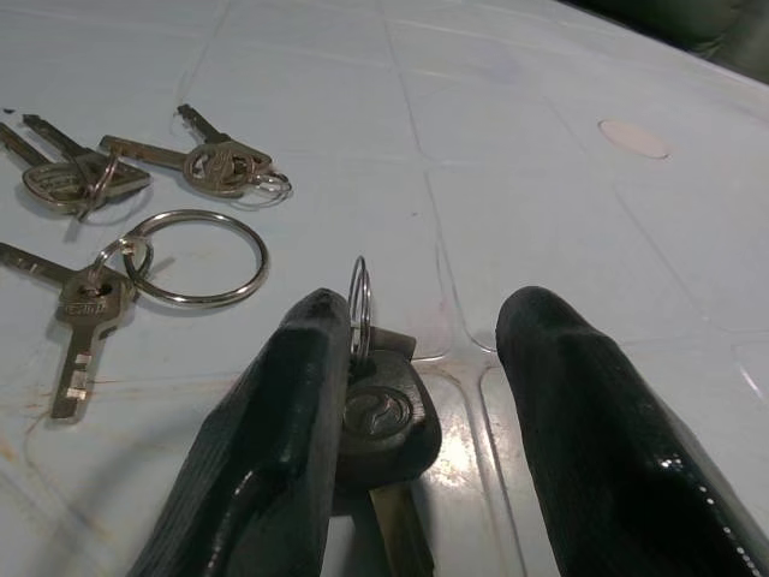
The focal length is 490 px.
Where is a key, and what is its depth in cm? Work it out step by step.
Pixel: (391, 426)
Edge pixels: (383, 542), (394, 351)
Apparent span = √((394 - 383)² + (542 - 351)²) = 191 px
Physical span ≈ 4.4 cm
Depth = focal length · physical span / apparent span = 490 · 4.4 / 191 = 11.3 cm
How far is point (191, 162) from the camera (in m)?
0.175
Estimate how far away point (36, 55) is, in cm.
21.1
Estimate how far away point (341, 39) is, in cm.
32.1
